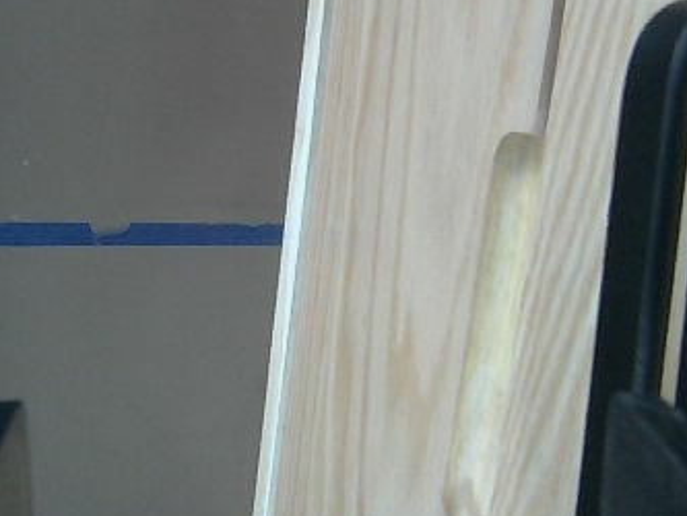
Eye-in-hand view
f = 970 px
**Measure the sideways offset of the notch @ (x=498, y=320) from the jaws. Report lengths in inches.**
right 2.3

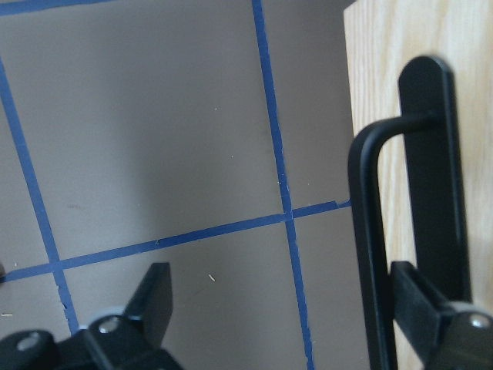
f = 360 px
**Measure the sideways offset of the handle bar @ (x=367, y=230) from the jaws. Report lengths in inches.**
right 1.3

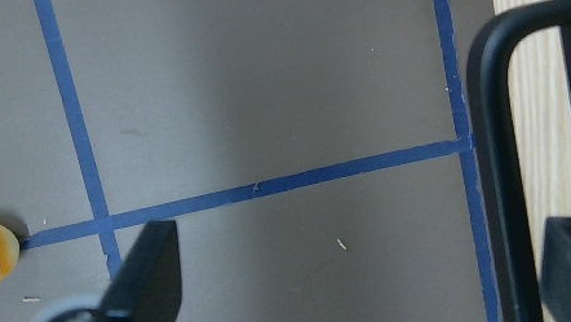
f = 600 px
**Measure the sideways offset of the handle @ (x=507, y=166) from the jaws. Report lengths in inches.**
right 1.3

